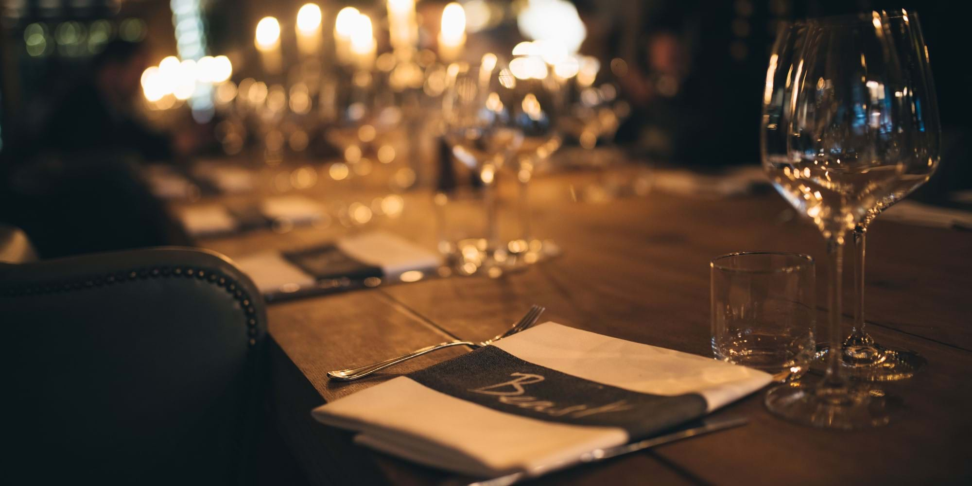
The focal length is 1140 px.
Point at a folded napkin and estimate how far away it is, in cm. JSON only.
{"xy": [537, 399], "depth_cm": 63.4}
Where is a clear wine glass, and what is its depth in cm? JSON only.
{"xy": [837, 169], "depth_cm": 63.4}
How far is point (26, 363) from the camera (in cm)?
76.0
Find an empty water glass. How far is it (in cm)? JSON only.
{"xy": [764, 311], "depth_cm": 68.8}
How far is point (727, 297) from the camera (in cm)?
69.2
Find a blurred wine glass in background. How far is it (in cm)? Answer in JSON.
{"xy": [478, 157], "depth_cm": 108.9}
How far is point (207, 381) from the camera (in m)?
0.821
